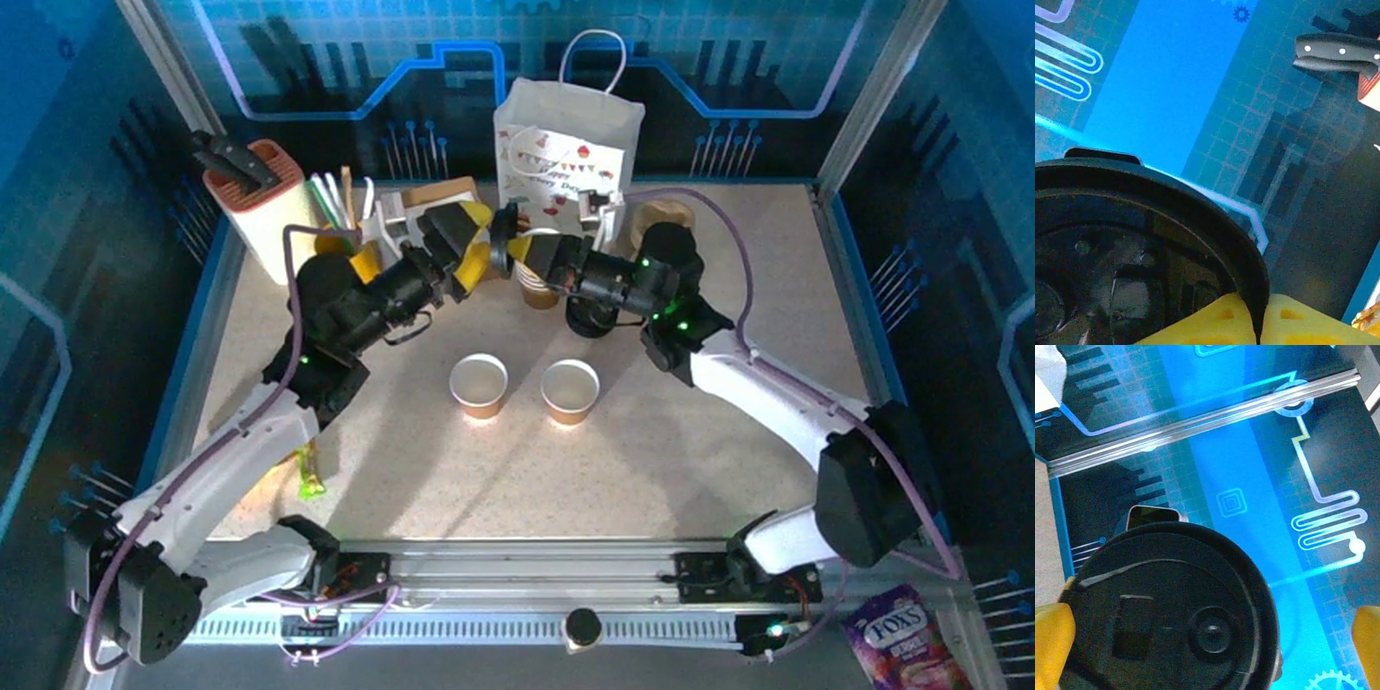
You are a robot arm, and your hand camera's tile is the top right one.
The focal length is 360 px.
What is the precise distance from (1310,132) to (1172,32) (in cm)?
31.4

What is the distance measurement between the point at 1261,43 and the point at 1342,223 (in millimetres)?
380

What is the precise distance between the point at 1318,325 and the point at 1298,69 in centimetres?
65.9

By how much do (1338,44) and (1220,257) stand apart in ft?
1.535

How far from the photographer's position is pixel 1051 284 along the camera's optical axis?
0.099 metres

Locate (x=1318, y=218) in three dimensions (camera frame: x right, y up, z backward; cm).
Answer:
(21.7, -9.2, -68.8)

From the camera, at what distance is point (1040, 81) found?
679mm

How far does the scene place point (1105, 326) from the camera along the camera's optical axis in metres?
0.103

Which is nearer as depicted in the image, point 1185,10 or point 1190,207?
point 1190,207

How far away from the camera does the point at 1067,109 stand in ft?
2.233

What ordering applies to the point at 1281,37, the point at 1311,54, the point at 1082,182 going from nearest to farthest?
the point at 1082,182 < the point at 1311,54 < the point at 1281,37

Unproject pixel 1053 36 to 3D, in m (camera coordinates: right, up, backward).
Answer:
(-0.266, 0.238, -0.674)

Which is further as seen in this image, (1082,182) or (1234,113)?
(1234,113)

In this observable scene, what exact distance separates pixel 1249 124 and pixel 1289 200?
0.165 meters

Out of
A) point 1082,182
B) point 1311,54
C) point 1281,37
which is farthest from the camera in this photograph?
point 1281,37

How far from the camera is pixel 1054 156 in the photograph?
2.249 feet

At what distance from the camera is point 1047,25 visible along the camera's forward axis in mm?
673

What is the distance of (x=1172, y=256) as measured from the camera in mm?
97

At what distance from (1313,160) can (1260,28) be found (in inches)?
10.50

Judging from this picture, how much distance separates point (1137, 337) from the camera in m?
0.103

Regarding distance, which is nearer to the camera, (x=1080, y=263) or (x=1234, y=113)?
(x=1080, y=263)

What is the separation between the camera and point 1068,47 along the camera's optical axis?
0.675 m

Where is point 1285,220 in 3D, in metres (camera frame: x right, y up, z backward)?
(0.152, -0.094, -0.688)
